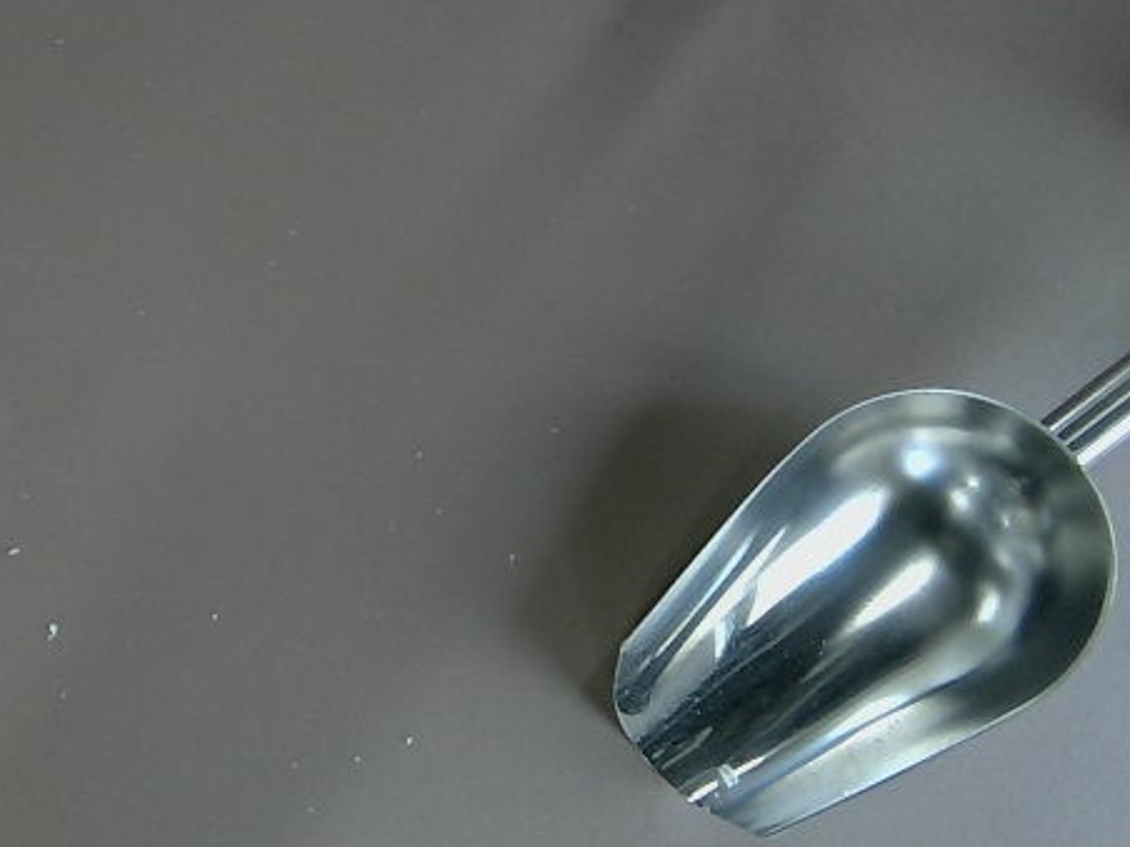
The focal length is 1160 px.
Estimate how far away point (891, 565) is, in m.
0.347
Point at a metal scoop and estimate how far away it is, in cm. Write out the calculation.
Pixel: (911, 578)
Edges: (895, 396), (1045, 688)
Apparent span = √((1045 - 895)² + (688 - 396)²) = 328 px
Actual span ≈ 9.2 cm
Depth = focal length · actual span / apparent span = 1160 · 9.2 / 328 = 32.5 cm
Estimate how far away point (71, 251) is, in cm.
36.8
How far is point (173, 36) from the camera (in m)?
0.380
